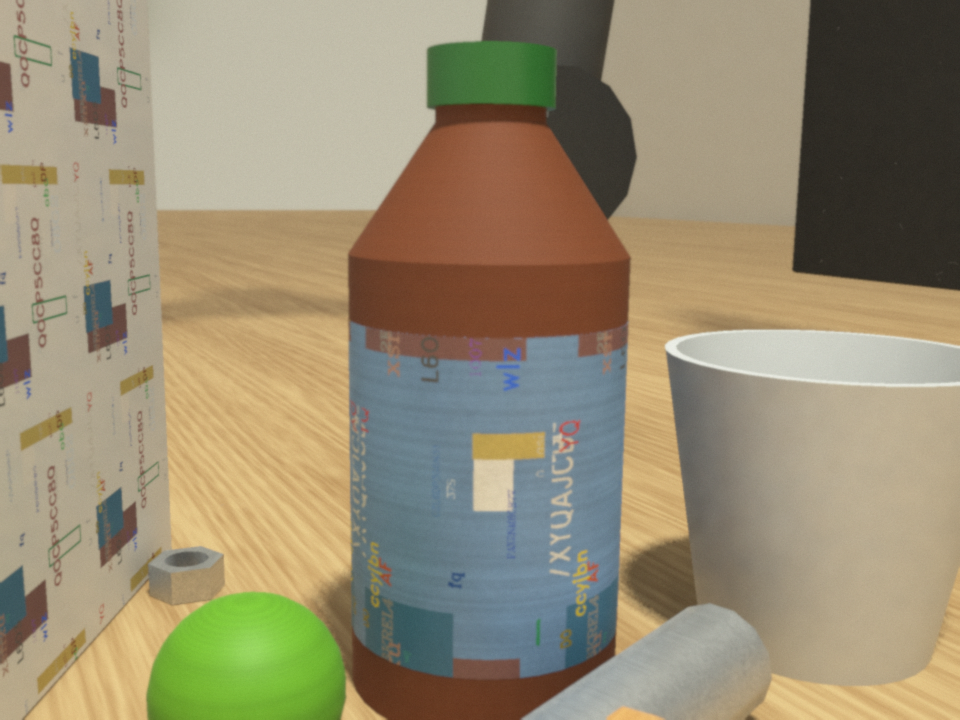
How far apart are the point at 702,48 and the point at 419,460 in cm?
382.5

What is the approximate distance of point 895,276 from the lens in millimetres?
450

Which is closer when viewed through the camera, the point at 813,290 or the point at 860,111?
the point at 860,111

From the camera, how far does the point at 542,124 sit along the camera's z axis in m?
0.223

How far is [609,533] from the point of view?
229mm

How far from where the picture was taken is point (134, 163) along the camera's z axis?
290mm

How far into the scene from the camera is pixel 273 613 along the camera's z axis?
7.70 inches

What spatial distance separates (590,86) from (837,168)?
0.437 ft

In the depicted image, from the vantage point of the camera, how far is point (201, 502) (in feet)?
1.259

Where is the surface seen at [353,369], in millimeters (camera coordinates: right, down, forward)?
(-29, 2, 227)

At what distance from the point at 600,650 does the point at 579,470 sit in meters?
0.047

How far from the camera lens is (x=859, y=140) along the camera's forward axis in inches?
18.22

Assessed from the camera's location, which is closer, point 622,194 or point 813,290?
point 622,194

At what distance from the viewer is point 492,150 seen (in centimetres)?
21.4

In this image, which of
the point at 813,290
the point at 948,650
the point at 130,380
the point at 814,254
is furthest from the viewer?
the point at 813,290

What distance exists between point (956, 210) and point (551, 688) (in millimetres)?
305

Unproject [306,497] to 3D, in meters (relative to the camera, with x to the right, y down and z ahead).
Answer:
(-0.069, 0.055, 0.391)
